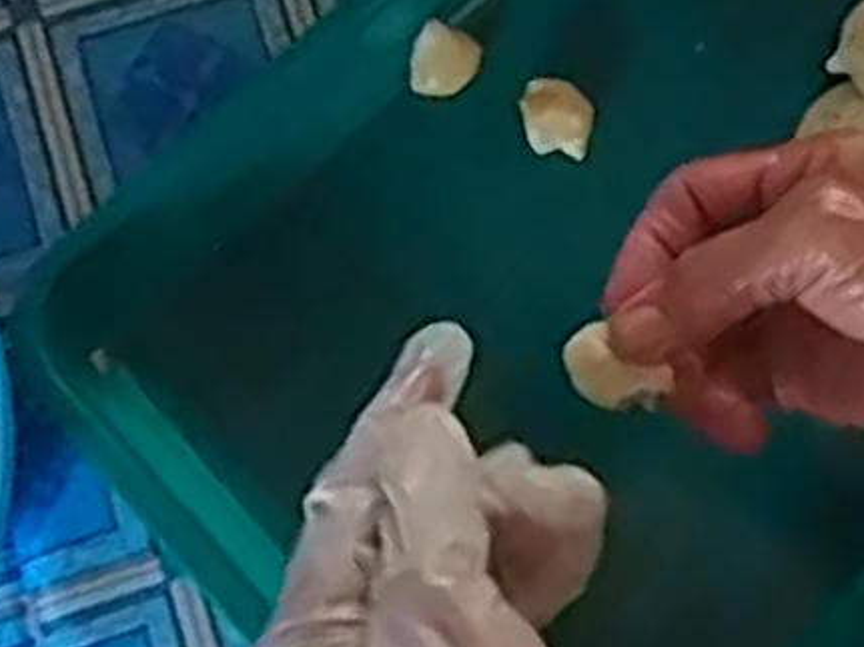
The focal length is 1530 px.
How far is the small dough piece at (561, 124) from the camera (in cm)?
54.0
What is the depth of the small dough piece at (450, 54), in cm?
54.5
